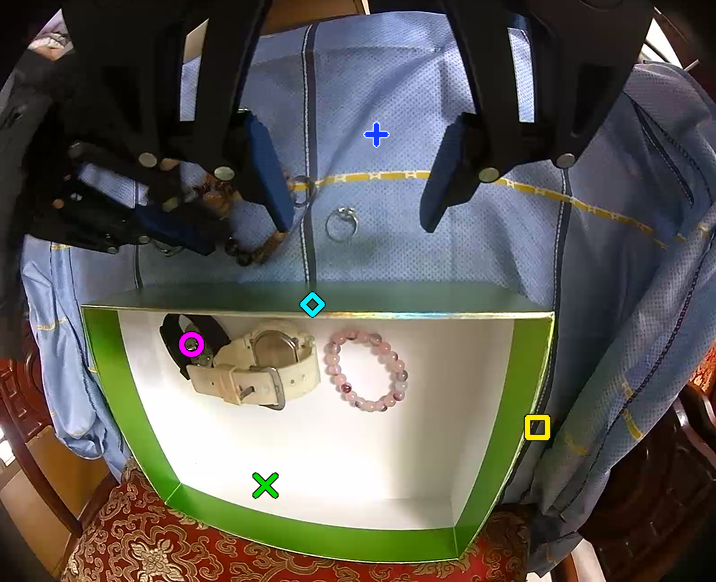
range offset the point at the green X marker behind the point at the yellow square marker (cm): 5.2
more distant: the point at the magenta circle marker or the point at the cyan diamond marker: point at the magenta circle marker
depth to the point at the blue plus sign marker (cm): 14.3
